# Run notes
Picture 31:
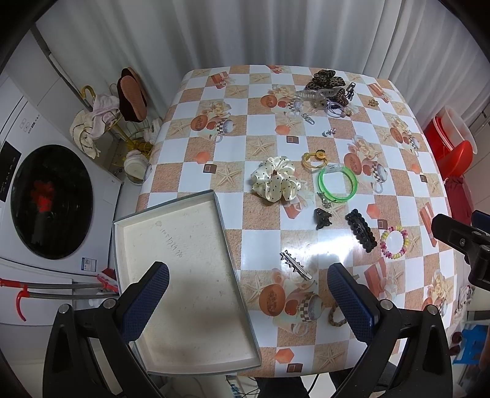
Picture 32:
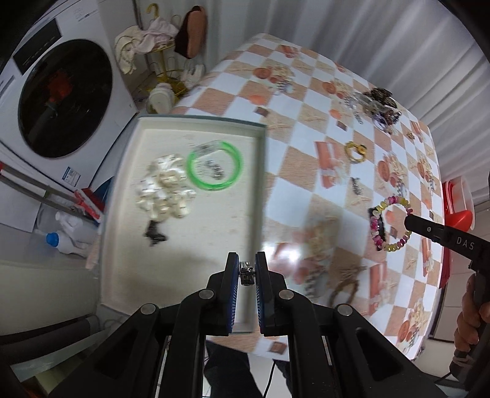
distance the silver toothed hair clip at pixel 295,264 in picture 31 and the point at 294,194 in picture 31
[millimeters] 113 mm
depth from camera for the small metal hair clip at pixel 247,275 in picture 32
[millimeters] 127 mm
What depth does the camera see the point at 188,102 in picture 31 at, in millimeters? 427 mm
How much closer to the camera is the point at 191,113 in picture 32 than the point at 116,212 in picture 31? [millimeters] 665 mm
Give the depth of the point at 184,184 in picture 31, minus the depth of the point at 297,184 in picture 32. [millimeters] 56 mm
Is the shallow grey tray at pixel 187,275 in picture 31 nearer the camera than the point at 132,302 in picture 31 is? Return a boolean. False
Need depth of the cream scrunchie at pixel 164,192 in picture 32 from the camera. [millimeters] 215 mm
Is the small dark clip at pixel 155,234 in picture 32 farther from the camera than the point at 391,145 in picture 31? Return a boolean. False
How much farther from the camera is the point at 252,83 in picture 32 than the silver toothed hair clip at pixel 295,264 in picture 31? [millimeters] 50 mm
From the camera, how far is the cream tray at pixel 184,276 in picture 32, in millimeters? 228 mm
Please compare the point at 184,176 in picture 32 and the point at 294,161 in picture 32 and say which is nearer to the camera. The point at 184,176 in picture 32
